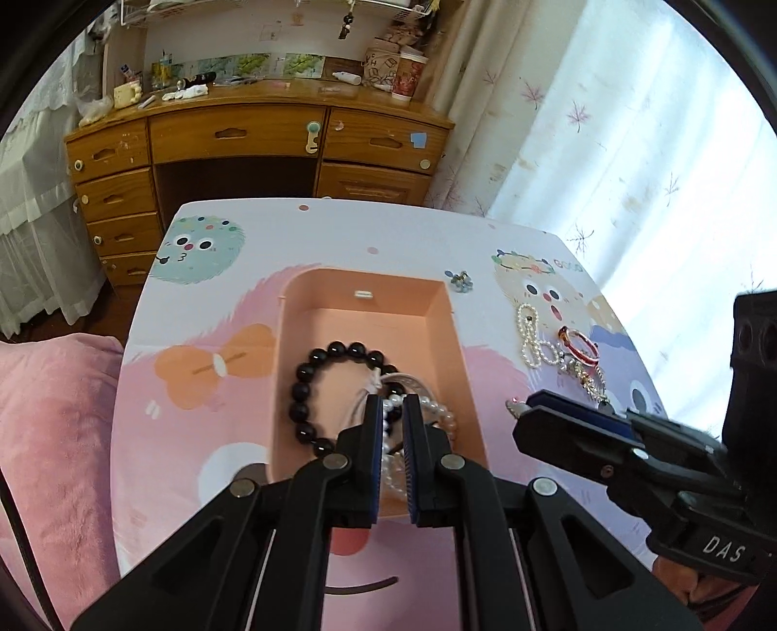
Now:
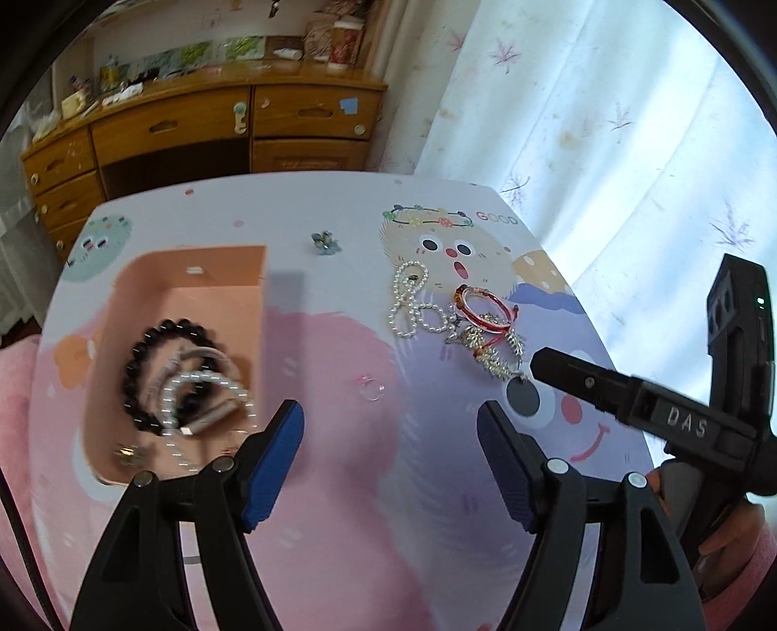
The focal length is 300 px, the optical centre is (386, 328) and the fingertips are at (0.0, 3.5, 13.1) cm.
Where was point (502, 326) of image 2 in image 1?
[595, 361]
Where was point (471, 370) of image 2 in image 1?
[577, 395]
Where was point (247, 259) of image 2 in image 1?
[420, 291]
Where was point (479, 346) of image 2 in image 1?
[583, 376]
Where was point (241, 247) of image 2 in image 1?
[417, 279]
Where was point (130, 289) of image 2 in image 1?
[292, 304]
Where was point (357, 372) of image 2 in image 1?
[508, 396]
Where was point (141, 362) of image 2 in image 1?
[309, 385]
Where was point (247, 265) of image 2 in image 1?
[419, 296]
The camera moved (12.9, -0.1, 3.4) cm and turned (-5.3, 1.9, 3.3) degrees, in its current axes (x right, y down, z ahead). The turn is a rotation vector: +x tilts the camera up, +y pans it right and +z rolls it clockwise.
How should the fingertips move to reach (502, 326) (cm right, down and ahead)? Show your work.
Match in image 1: (595, 361)
Lens distortion: too large to triangulate
Depth by eye ≈ 26.3 cm
Right of the camera ≈ 10.7 cm
Down from the camera ≈ -0.2 cm
Offset = (right, down, depth) − fingertips = (10.7, -0.2, 26.3) − (0.0, 3.5, 13.1) = (10.7, -3.7, 13.2) cm
Would closing now pinch that exact spot? no
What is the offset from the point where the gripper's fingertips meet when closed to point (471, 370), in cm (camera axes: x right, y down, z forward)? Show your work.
Match in image 1: (577, 395)
Lens distortion: too large to triangulate
Depth by eye ≈ 25.4 cm
Right of the camera ≈ 7.4 cm
Down from the camera ≈ 3.7 cm
Offset = (right, down, depth) − fingertips = (7.4, 3.7, 25.4) − (0.0, 3.5, 13.1) = (7.4, 0.2, 12.3) cm
Would closing now pinch that exact spot? no
